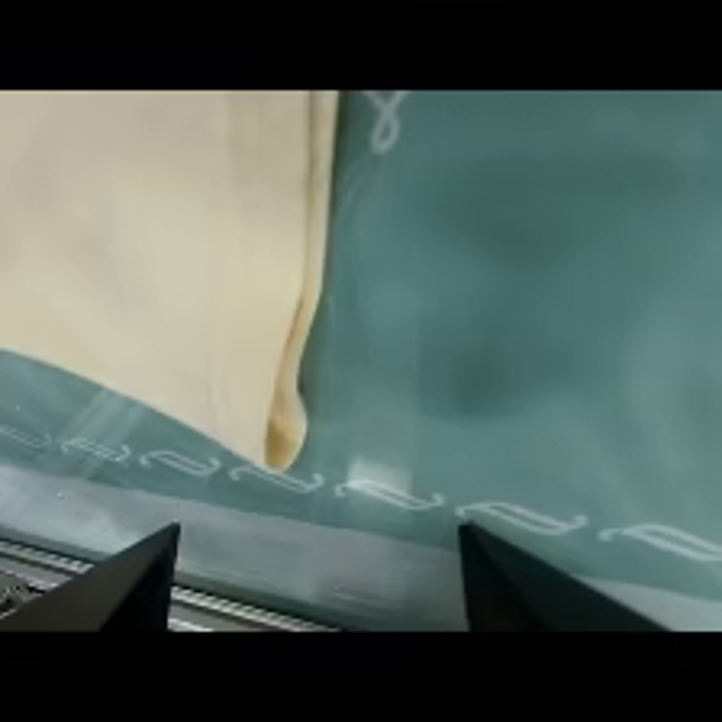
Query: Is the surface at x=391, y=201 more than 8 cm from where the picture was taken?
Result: yes
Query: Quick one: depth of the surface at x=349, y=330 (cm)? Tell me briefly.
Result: Depth: 18.5 cm.
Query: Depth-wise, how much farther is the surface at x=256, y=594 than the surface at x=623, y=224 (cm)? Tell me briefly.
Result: Looks like 17.4 cm.
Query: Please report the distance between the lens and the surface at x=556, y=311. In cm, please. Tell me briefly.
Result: Looks like 15.6 cm.
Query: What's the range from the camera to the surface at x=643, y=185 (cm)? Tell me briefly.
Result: Maybe 13.1 cm.
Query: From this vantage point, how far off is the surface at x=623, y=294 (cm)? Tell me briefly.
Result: It's roughly 14.7 cm from the lens.
